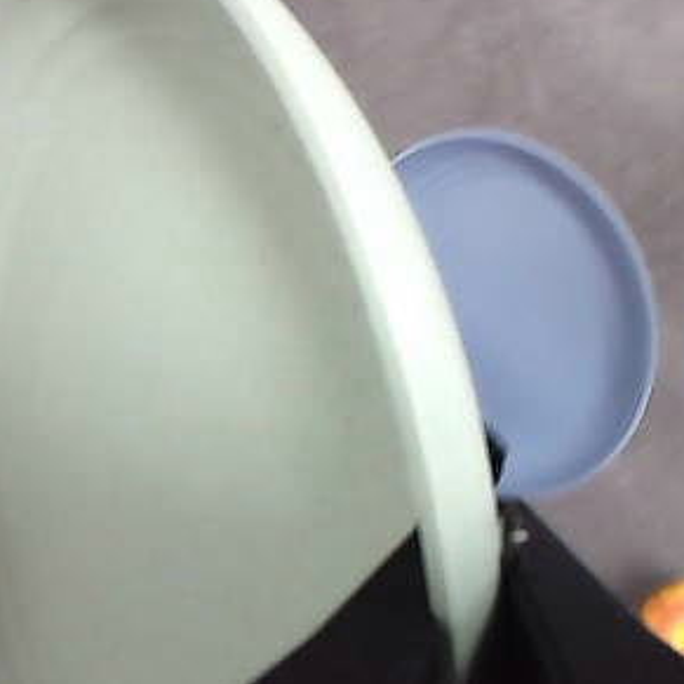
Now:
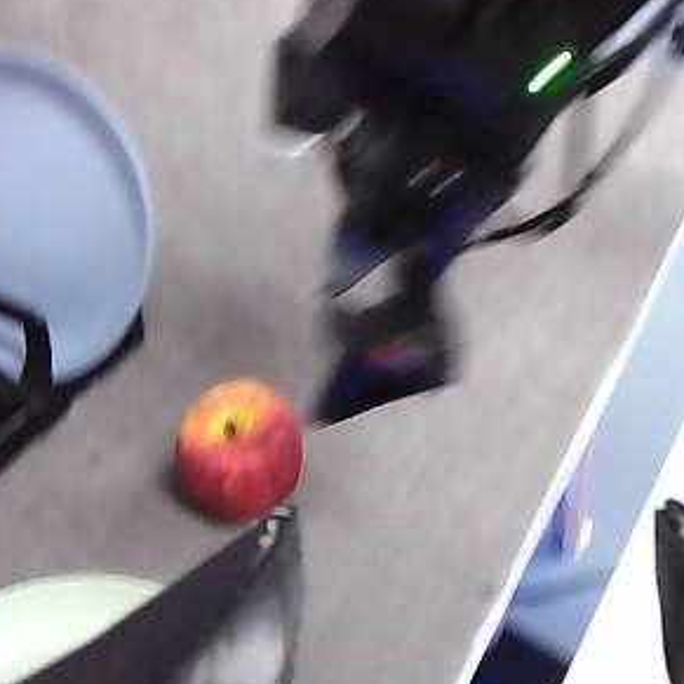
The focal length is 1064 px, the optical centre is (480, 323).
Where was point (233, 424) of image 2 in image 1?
out of view
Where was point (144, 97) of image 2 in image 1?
[601, 102]
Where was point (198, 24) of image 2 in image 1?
[667, 5]
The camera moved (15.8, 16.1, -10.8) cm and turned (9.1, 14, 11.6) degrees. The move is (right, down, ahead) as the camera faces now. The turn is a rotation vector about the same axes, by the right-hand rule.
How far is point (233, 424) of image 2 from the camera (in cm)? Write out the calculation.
Match in image 1: out of view, so can't triangulate
Depth by eye: about 60.1 cm
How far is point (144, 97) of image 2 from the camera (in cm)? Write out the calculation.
Match in image 1: (601, 102)
Lens distortion: small
Corrected for the turn = (601, 102) rotated by (-9.1, -14, -11.6) degrees = (312, 280)
Disparity in y = 280 - 97 = 183 px
Pixels from centre = 280 - 323 = -43 px
Depth = (focal length * move down - pixels from centre * move ahead) / disparity = (1064 * 16.1 - (-43) * (-10.8)) / 183 = (17130.4 - 464.4) / 183 = 16666 / 183 = 91.1 cm
